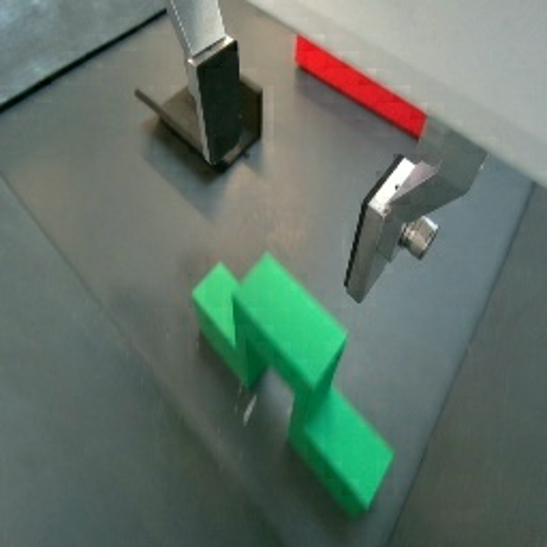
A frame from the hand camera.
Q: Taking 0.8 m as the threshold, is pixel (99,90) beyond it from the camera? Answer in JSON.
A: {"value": false}
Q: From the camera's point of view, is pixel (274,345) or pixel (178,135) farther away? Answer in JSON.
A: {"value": "pixel (178,135)"}
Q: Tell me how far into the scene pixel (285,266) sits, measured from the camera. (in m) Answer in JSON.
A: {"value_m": 0.322}
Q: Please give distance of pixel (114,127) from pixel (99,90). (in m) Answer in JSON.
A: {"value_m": 0.066}
